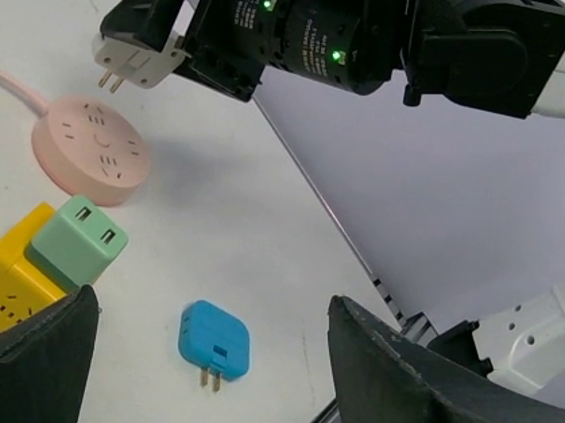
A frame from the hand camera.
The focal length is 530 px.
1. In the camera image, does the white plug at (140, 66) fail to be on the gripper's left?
no
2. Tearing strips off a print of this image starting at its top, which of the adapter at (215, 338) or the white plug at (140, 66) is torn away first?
the white plug
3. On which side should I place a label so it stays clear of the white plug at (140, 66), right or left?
right
